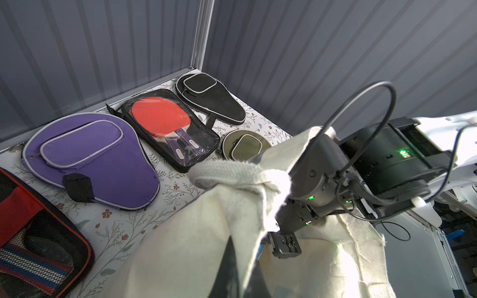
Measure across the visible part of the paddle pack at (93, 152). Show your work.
Actual span ≈ 21.3 cm
Endpoints: (85, 202), (100, 113)
Apparent span = √((100 − 85)² + (202 − 113)²) = 90 px
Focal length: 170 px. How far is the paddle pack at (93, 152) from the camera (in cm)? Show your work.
Depth = focal length × actual span / apparent span = 170 × 21.3 / 90 = 40.2 cm
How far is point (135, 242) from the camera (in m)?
0.331
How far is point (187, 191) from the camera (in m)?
0.428
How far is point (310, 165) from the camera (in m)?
0.165
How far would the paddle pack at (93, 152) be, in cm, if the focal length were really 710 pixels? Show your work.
Depth = focal length × actual span / apparent span = 710 × 21.3 / 90 = 168.0 cm
